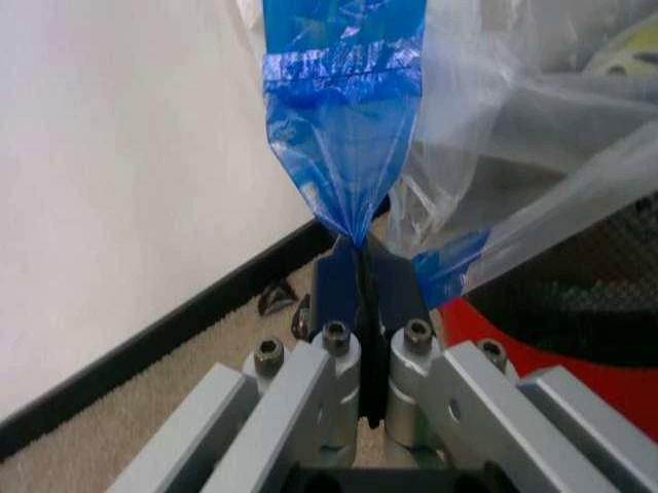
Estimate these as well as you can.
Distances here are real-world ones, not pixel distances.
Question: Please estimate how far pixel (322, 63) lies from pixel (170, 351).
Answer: 517 mm

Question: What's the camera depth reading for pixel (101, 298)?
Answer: 471 mm

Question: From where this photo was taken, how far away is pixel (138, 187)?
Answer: 433 mm

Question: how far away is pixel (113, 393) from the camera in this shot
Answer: 521 mm

